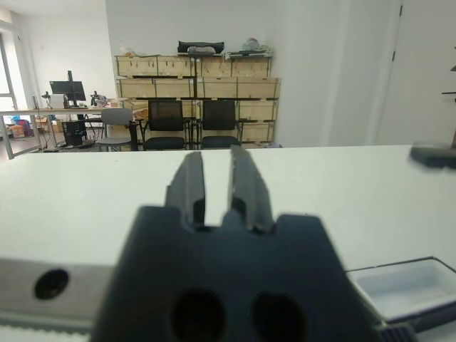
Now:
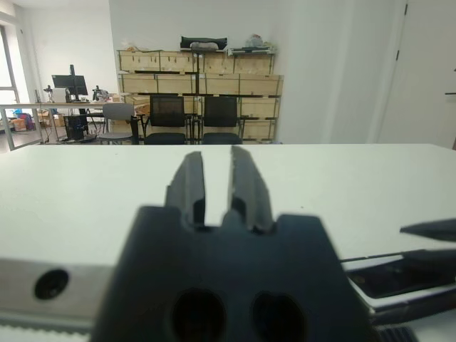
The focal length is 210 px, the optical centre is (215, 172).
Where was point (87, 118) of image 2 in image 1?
[86, 124]
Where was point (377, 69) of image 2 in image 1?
[373, 70]
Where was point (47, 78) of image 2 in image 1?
[45, 84]
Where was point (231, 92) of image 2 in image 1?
[229, 96]
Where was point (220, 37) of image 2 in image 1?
[217, 41]
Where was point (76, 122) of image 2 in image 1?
[74, 127]
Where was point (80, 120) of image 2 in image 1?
[79, 125]
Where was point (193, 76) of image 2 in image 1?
[191, 80]
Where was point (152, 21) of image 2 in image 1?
[149, 27]
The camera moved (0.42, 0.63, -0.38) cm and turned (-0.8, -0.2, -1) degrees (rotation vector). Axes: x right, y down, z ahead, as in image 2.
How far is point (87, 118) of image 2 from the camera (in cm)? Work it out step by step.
In image 1: (86, 124)
Lens distortion: small
Without the rotation = (86, 124) rotated by (0.8, 0.2, 1) degrees = (87, 119)
Parallax in y = 119 - 118 = 1 px, too small to triangulate
Depth by eye ≈ 346.1 cm
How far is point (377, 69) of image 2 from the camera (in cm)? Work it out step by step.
In image 1: (373, 70)
Lens distortion: small
Without the rotation = (373, 70) rotated by (0.8, 0.2, 1) degrees = (377, 69)
Parallax in x = 377 - 377 = 0 px, too small to triangulate
Depth by eye ≈ 235.6 cm
